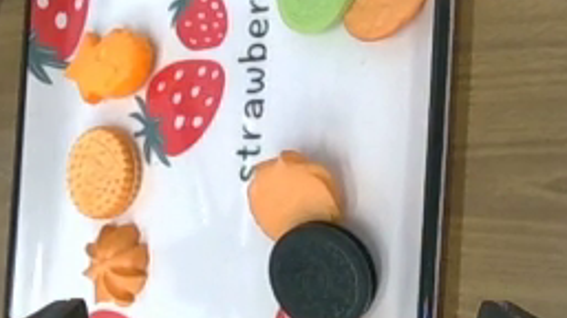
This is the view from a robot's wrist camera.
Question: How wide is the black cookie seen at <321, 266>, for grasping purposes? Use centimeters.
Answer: 4.5

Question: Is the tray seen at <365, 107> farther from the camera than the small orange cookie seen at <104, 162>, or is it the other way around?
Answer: small orange cookie

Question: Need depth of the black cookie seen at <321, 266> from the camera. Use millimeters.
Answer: 347

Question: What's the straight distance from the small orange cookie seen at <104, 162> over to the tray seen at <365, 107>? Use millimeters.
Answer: 152

